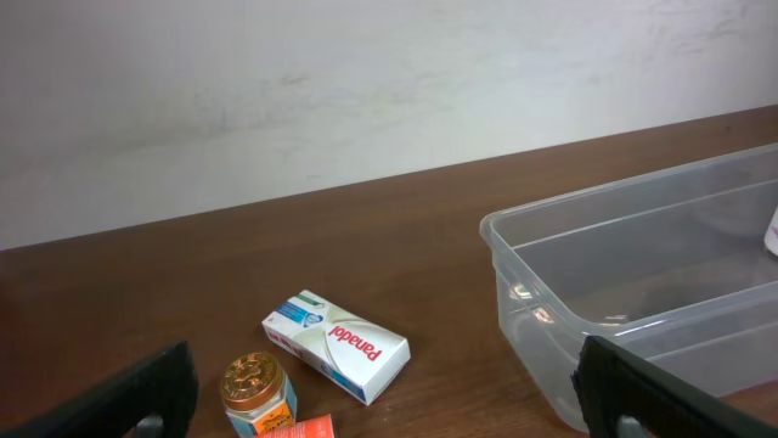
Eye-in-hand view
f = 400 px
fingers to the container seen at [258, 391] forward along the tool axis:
0.099 m
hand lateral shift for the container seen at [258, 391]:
left: 0.080 m
